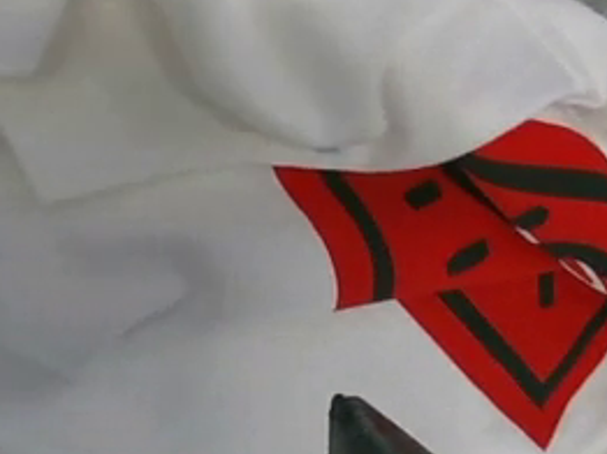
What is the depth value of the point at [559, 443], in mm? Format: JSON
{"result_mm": 310}
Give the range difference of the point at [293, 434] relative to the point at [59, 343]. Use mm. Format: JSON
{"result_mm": 40}
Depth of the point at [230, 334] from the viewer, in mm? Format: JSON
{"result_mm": 240}
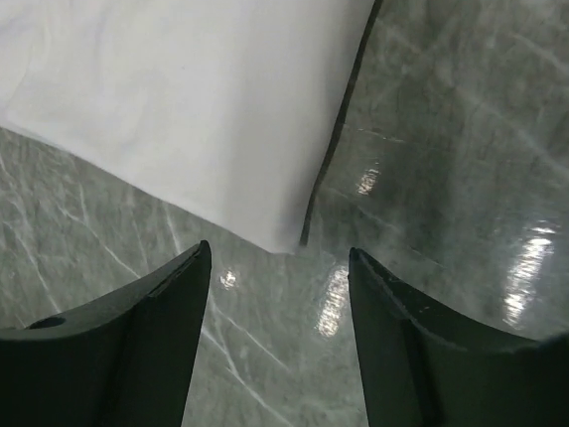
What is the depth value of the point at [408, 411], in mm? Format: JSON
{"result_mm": 72}
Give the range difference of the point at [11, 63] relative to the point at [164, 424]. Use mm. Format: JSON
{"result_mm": 167}
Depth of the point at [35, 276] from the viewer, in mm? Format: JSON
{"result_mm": 306}
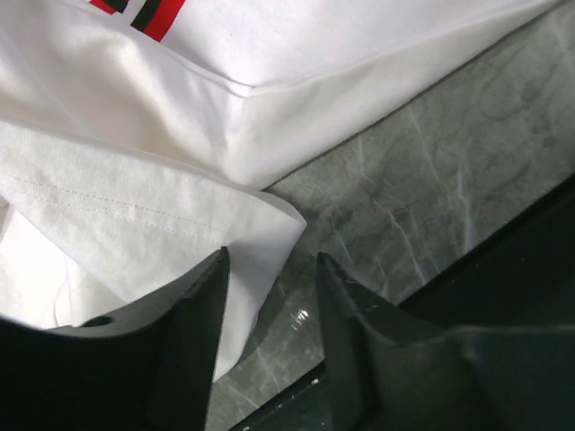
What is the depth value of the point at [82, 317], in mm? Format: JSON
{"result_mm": 162}
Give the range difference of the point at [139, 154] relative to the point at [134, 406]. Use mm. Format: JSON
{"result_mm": 65}
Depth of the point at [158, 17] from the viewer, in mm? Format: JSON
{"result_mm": 152}
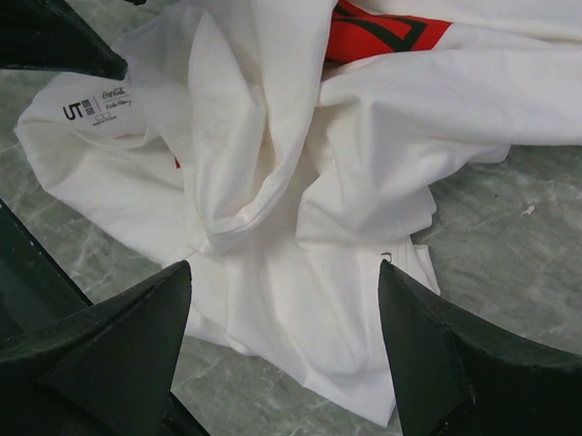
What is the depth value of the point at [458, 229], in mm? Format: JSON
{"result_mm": 270}
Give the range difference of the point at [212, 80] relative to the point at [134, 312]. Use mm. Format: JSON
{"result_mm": 148}
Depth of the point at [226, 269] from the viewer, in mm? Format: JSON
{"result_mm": 286}
